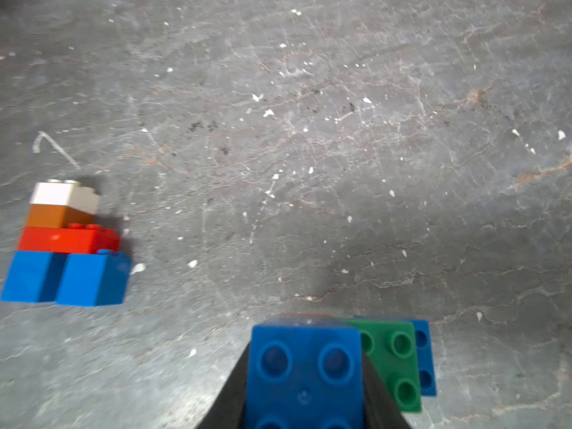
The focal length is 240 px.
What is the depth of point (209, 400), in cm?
20.0
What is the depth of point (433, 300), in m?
0.217
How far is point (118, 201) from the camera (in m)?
0.246
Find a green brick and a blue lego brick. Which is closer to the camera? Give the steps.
Green brick: pixel (388, 340), depth ≈ 10.6 cm
Blue lego brick: pixel (305, 390), depth ≈ 6.7 cm
Depths: 6.7 < 10.6
Closer: blue lego brick
